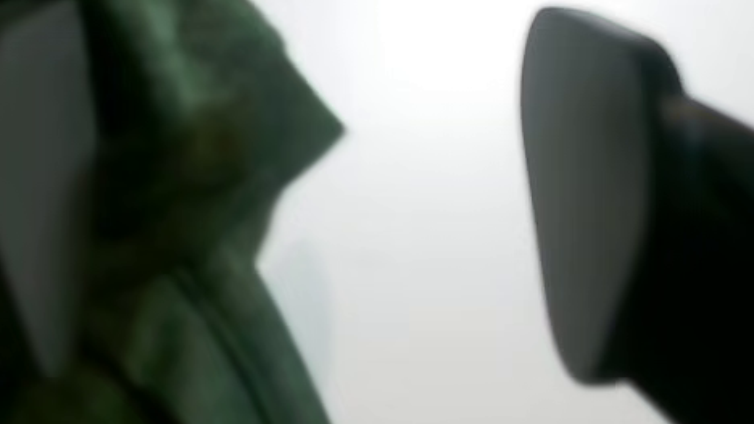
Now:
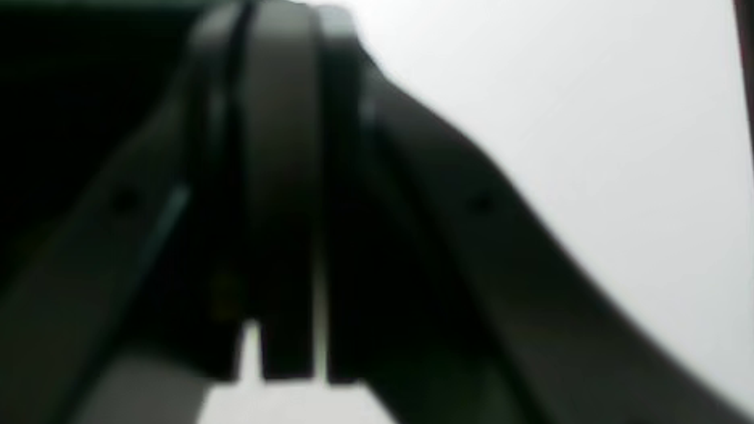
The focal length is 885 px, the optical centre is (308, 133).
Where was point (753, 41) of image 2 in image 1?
out of view
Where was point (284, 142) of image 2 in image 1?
moved
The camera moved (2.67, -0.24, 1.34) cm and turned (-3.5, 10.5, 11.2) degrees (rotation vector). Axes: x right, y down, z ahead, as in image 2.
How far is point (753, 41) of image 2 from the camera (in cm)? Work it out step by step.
Match in image 1: out of view, so can't triangulate
Estimated depth ≈ 30.8 cm
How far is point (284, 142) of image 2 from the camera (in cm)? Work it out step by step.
Match in image 1: it moved, so can't triangulate
Estimated depth ≈ 9.6 cm
